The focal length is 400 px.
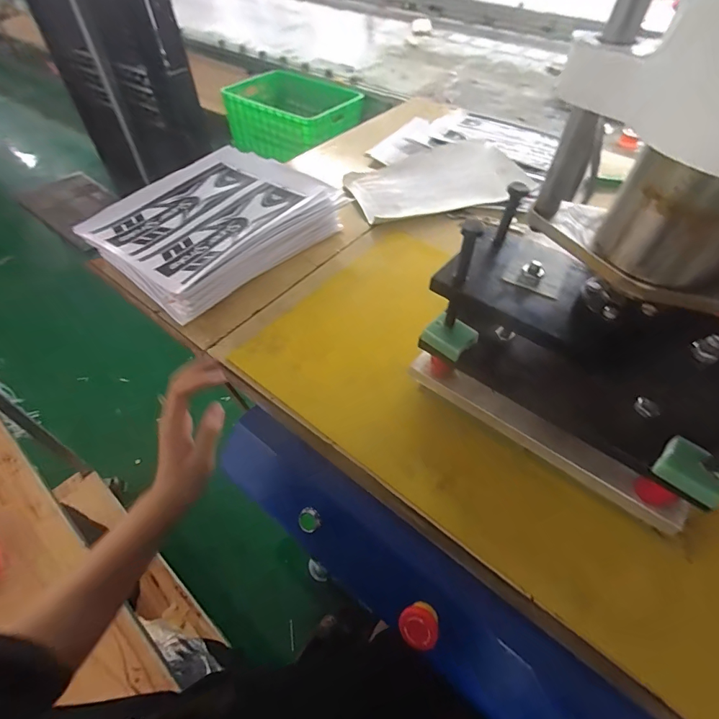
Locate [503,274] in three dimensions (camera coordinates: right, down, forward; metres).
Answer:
(0.138, -0.081, 0.384)

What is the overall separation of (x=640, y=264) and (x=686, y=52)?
12.1cm

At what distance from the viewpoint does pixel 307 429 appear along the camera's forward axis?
491 millimetres

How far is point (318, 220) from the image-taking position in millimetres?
666

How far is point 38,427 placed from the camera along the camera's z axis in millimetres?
1149

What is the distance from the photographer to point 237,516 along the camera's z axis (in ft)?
6.431

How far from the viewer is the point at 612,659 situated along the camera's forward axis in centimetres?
35.2

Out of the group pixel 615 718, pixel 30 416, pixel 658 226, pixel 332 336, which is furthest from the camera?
pixel 30 416

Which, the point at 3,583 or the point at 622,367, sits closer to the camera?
the point at 622,367

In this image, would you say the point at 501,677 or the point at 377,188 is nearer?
the point at 501,677

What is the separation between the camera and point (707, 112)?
22.2 cm

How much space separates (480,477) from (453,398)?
9.0cm

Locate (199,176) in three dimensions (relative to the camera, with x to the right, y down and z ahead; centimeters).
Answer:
(-27.9, -32.0, 70.5)

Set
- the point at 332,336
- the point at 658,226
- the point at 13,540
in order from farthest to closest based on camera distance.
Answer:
the point at 13,540 > the point at 332,336 > the point at 658,226

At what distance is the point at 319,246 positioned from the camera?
27.94 inches

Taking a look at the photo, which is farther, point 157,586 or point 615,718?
point 157,586

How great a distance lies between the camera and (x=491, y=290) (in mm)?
371

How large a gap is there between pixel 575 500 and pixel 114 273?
0.691 m

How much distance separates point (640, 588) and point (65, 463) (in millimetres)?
1517

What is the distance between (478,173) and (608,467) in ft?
2.033

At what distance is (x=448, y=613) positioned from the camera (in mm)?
418

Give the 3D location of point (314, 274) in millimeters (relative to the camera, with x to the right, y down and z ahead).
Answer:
(-75, -141, 670)

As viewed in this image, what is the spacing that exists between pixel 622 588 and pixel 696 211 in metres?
0.335
